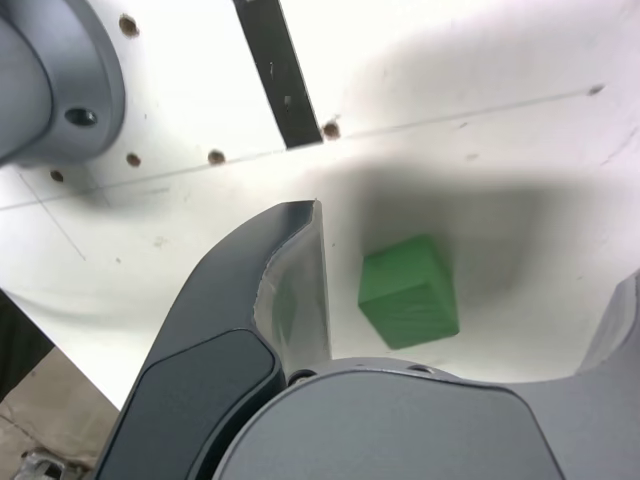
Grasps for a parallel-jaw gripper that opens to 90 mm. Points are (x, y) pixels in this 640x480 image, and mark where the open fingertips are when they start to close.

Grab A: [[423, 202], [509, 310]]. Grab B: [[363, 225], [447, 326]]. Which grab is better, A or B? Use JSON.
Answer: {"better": "B", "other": "slips"}

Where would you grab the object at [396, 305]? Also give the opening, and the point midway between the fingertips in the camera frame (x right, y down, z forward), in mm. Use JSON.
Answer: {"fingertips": [[345, 300], [471, 235]], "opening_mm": 84, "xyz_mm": [48, 17, 219]}

